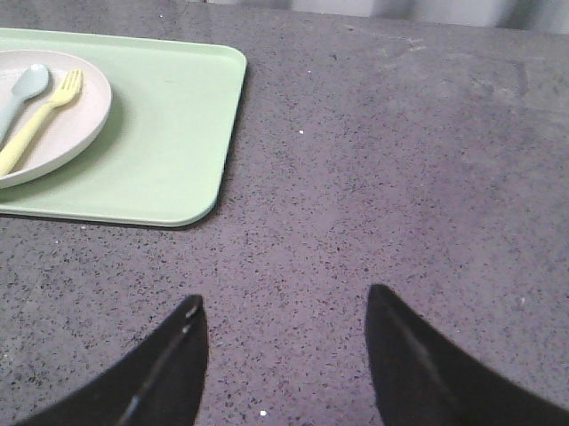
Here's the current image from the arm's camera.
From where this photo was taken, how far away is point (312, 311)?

30.2 cm

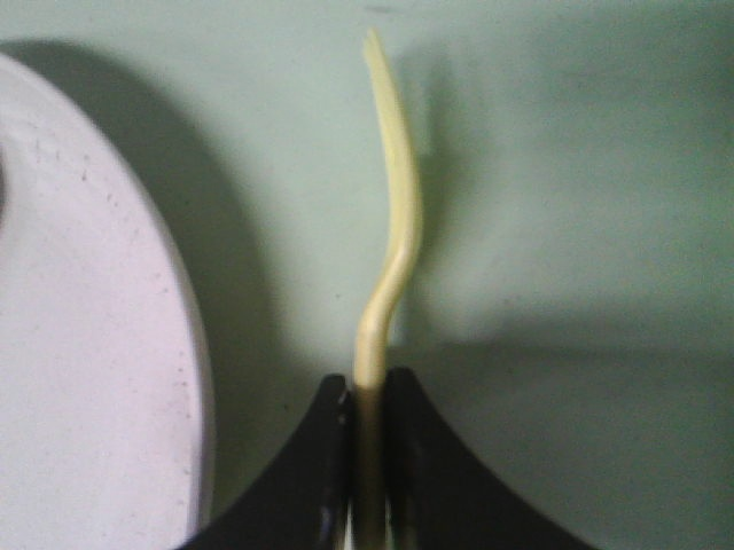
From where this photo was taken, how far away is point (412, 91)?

13.0 cm

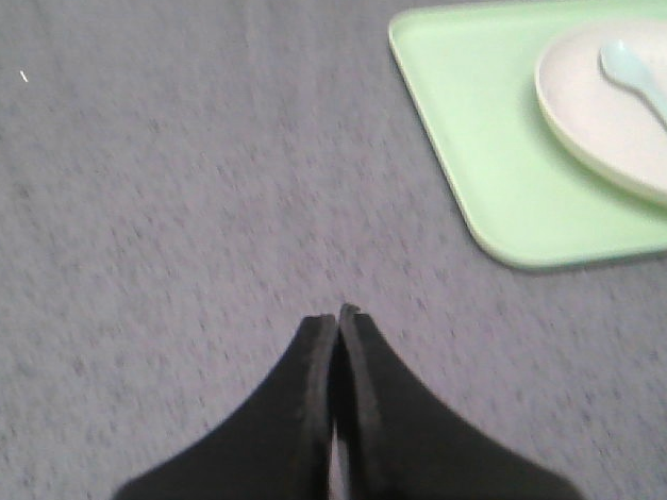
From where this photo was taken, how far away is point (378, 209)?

33.0 cm

